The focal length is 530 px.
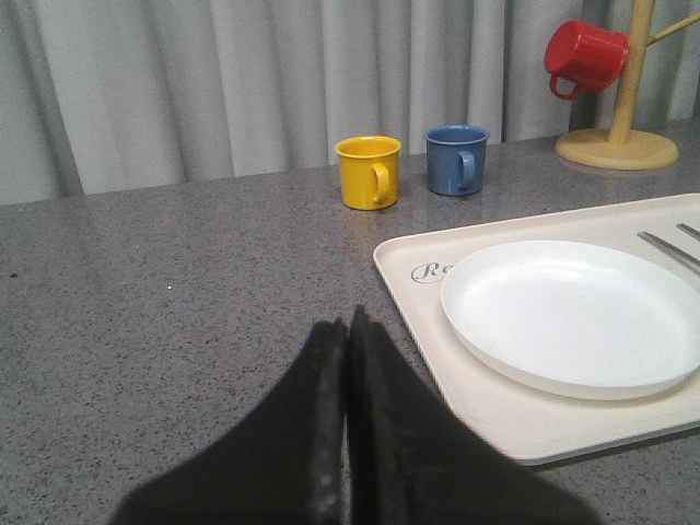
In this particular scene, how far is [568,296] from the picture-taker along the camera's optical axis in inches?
17.36

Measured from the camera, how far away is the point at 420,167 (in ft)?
2.48

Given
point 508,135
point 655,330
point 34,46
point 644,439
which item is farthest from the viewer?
point 508,135

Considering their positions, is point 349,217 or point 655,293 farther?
point 349,217

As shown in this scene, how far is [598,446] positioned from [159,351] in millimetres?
308

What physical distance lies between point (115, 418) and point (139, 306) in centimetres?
13.7

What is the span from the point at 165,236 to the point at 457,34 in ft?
1.61

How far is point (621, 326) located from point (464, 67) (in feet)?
1.67

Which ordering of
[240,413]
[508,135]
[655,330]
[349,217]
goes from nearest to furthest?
[240,413] → [655,330] → [349,217] → [508,135]

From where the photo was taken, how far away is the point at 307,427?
7.5cm

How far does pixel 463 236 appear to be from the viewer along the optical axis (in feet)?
1.78

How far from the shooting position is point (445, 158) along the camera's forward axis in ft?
2.08

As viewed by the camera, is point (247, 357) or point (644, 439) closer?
point (644, 439)

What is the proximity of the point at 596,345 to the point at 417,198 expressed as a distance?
31.6 cm

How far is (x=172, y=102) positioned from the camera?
724mm

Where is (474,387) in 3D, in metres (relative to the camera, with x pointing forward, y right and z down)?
(0.355, 0.081, 0.099)

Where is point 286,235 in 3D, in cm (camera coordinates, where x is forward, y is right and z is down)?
(58.7, -7.1, -0.3)

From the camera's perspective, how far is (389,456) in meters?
0.07

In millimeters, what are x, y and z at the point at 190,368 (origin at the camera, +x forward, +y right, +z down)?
(393, -117, 95)

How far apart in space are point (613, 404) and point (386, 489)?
12.54 inches

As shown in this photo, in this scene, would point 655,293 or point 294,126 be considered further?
point 294,126

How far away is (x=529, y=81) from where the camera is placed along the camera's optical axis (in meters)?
0.81

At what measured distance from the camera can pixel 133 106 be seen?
0.70 m
